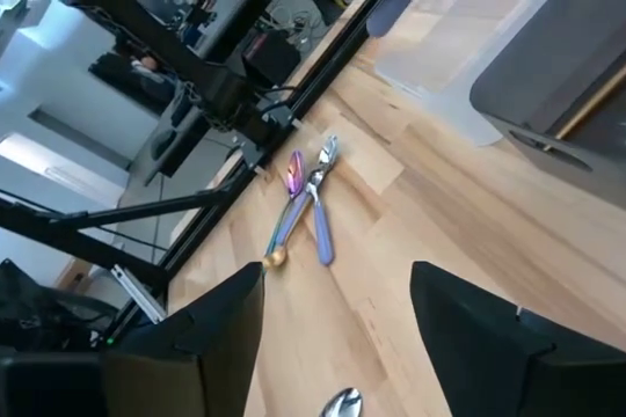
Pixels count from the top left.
Q: Along the approach direction, how far must the gripper still advance to reach the lavender handle at pixel (322, 224)? Give it in mm.
A: 329
